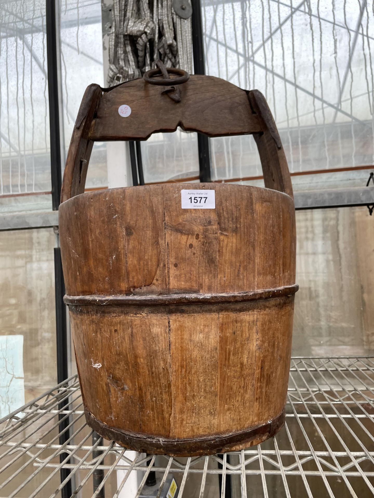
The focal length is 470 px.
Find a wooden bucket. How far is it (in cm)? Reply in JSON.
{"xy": [179, 281], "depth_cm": 55.7}
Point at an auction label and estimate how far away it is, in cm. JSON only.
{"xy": [198, 199], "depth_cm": 55.6}
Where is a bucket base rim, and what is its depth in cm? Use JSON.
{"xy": [187, 443], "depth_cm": 56.4}
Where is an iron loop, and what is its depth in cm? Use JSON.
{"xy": [164, 81], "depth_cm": 70.4}
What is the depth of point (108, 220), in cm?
57.1
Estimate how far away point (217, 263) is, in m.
0.562
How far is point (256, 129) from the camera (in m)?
0.775
